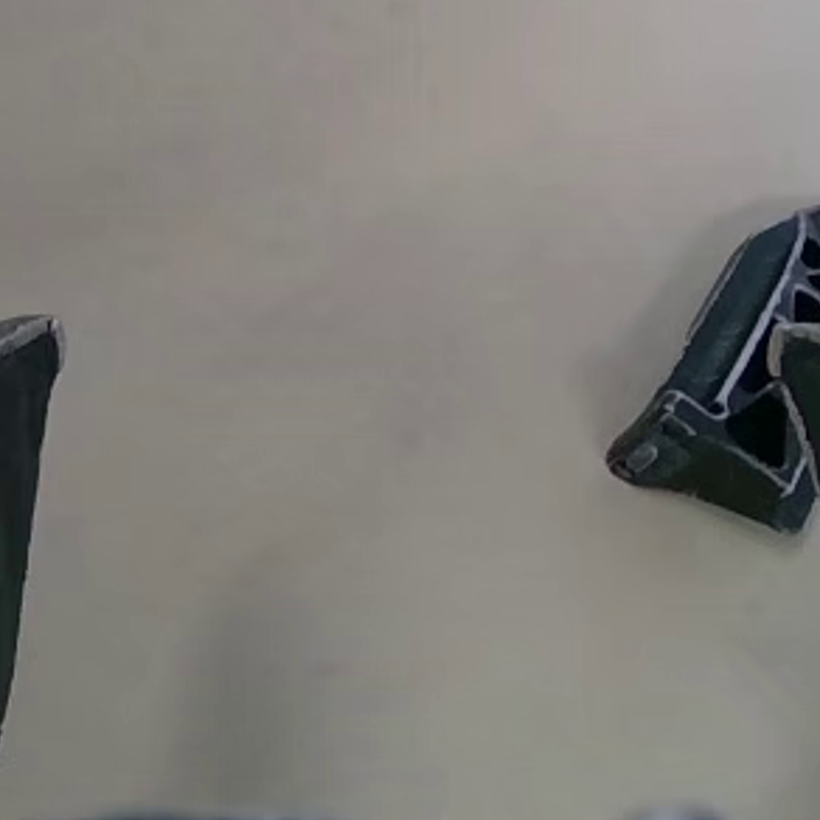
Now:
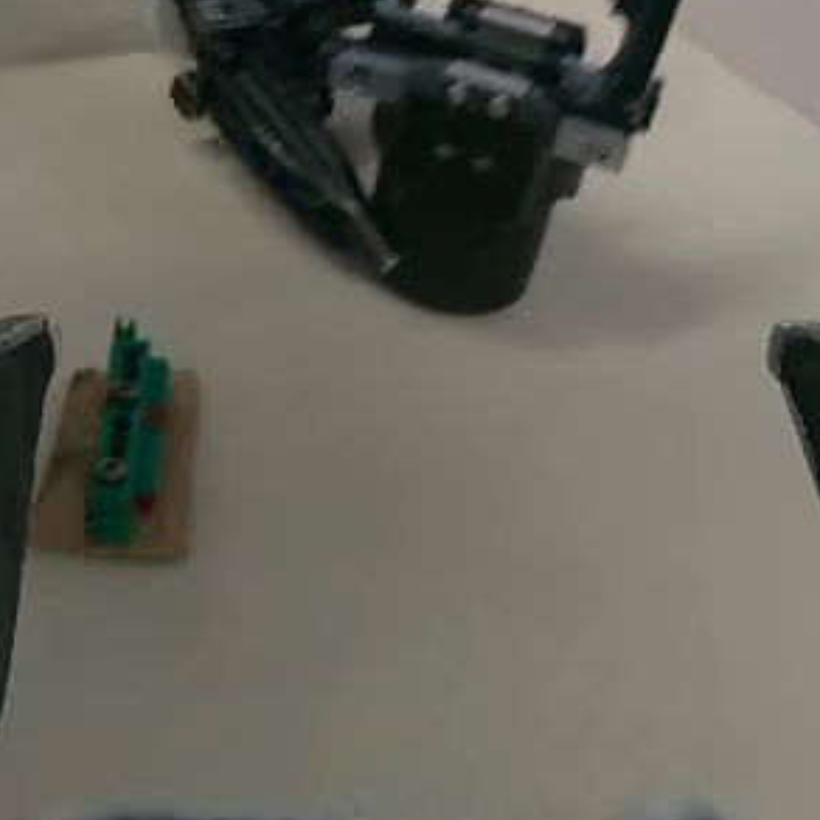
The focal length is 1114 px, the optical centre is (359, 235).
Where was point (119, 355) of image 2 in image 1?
out of view
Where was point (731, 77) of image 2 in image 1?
out of view
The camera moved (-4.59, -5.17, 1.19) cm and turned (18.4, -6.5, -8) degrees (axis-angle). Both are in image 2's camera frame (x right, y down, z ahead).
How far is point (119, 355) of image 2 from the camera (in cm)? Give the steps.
Match in image 1: out of view, so can't triangulate
Estimated depth ≈ 23.7 cm
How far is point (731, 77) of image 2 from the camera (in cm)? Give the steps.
Match in image 1: out of view, so can't triangulate
Estimated depth ≈ 43.7 cm
